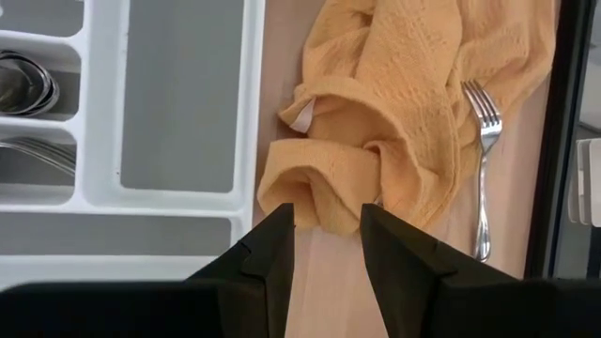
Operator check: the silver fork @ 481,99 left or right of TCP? Right.
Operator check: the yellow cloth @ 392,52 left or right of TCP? Right.
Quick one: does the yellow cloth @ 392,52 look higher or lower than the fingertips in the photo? Higher.
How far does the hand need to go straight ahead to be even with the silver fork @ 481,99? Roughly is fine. Around 20 cm.
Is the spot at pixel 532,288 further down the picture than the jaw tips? Yes.
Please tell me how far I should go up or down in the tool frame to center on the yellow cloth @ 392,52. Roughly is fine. 6 cm up.
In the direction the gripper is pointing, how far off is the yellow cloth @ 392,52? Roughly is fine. Around 17 cm.
